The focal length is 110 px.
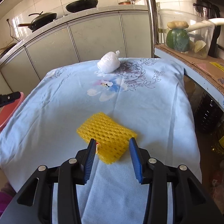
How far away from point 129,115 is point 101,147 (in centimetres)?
7.7

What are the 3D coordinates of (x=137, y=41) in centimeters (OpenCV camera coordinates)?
(21.9, -60.1, 74.5)

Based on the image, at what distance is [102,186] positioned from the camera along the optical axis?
0.11 metres

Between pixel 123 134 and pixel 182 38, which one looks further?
pixel 182 38

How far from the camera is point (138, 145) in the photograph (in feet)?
0.46

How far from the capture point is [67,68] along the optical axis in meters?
0.38

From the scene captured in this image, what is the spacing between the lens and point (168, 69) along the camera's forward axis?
0.809 ft

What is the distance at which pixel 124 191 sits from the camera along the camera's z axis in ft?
0.33

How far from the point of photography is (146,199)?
8.8cm

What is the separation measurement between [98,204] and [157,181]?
0.299 ft

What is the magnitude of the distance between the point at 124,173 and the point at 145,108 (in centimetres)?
11.8

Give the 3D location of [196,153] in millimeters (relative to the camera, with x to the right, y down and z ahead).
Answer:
(116, 57, 103)

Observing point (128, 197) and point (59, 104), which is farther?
point (59, 104)

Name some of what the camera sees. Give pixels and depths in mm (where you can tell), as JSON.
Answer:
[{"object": "knotted white plastic bag", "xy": [109, 62], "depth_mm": 260}, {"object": "light blue tablecloth", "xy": [60, 110], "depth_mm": 226}, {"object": "yellow foam net", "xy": [107, 135]}, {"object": "cardboard-topped shelf", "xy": [215, 69]}]

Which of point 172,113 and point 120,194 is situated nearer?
point 120,194

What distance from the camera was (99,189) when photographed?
10.7 centimetres

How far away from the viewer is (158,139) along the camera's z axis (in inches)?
5.53

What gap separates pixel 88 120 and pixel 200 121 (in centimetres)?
62.3
